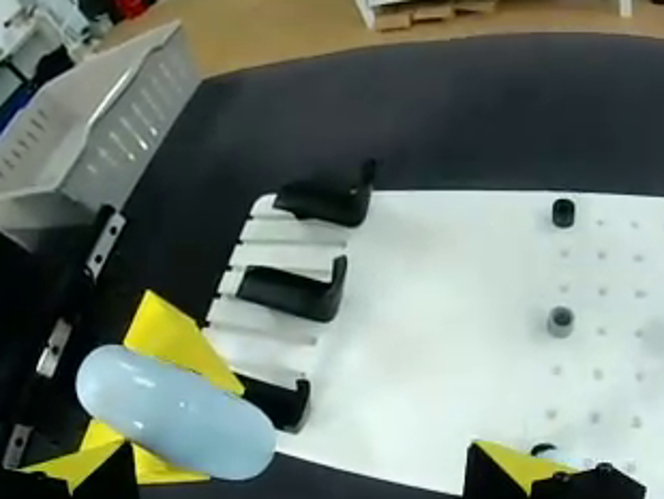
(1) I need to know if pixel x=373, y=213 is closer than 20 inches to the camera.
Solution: Yes
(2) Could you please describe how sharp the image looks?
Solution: Somewhat soft and blurry
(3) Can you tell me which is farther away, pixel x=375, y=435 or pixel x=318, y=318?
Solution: Pixel x=318, y=318
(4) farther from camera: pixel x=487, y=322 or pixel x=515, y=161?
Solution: Pixel x=515, y=161
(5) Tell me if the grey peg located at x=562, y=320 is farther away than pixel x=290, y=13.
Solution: No
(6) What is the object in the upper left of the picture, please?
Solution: A light grey plastic basket
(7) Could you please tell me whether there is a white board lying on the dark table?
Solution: Yes, there is.
